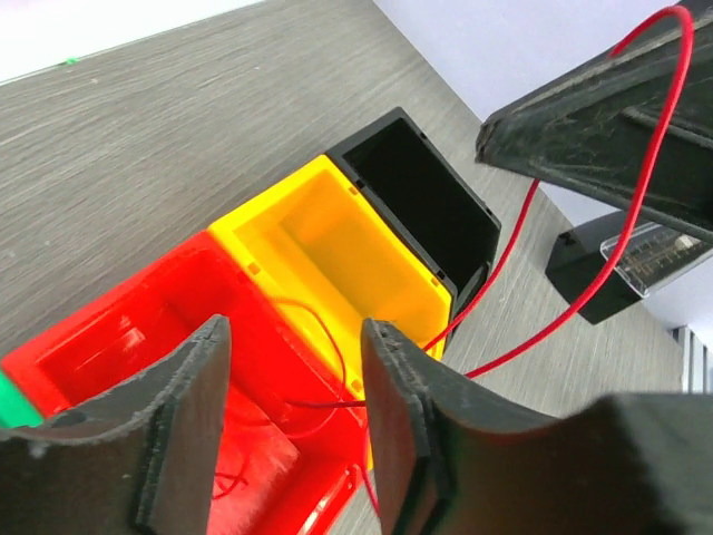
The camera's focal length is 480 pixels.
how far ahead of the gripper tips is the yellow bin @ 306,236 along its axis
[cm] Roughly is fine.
Estimated 19 cm.
